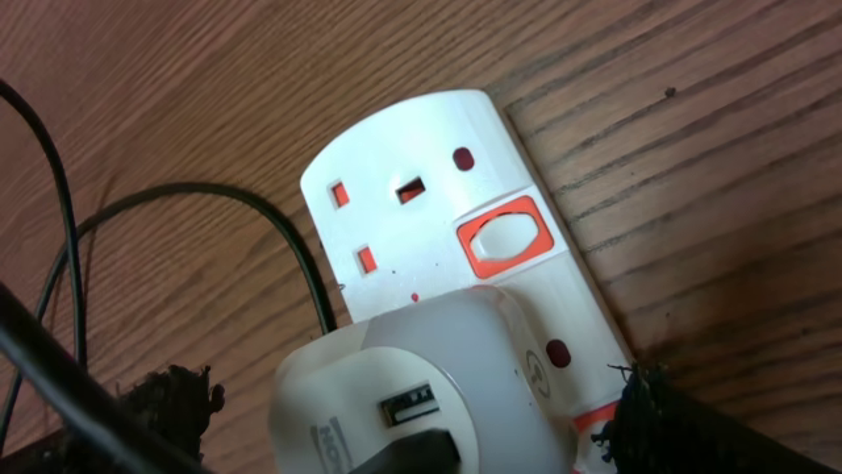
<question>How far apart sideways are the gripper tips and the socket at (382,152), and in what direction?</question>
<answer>Measured sideways from the fingers, the position of the socket at (382,152) is 10 mm left.</answer>
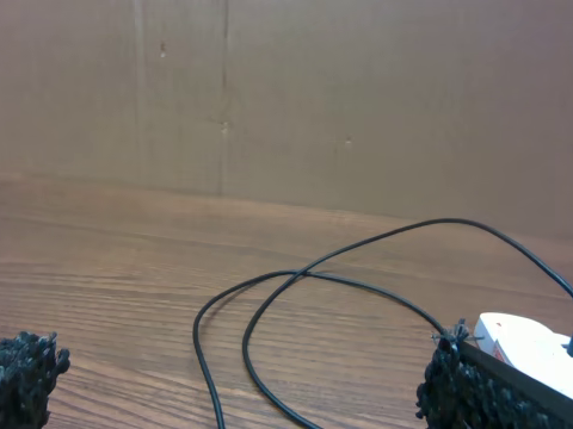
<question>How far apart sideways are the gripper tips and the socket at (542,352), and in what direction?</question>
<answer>Measured sideways from the fingers, the position of the socket at (542,352) is 215 mm right.</answer>
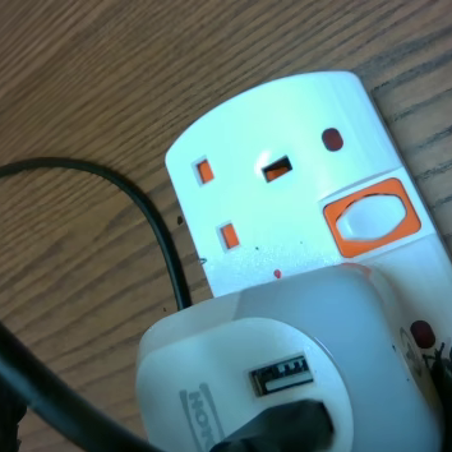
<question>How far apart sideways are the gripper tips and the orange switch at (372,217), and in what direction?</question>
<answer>Measured sideways from the fingers, the position of the orange switch at (372,217) is 37 mm right.</answer>
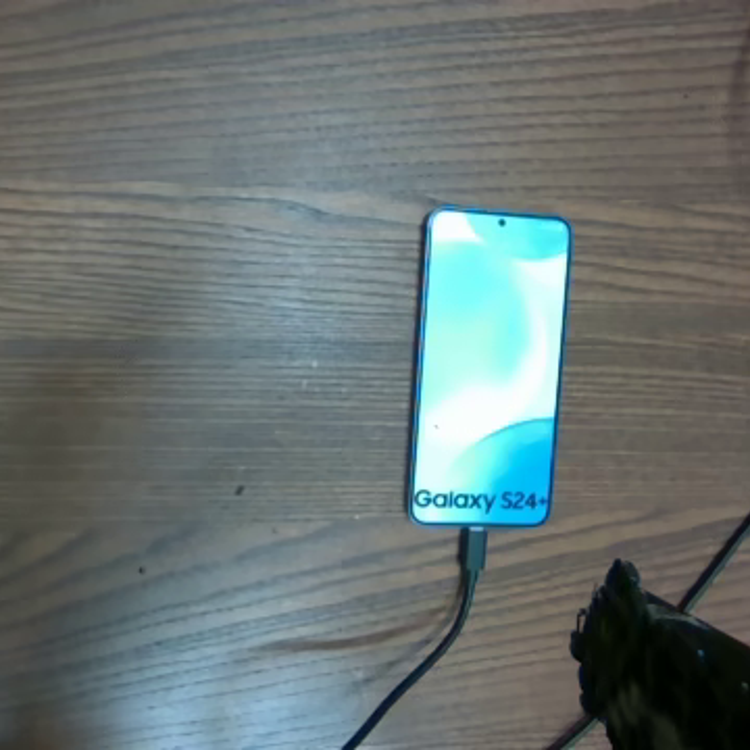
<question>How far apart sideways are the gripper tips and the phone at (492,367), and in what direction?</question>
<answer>Measured sideways from the fingers, the position of the phone at (492,367) is 108 mm right.</answer>
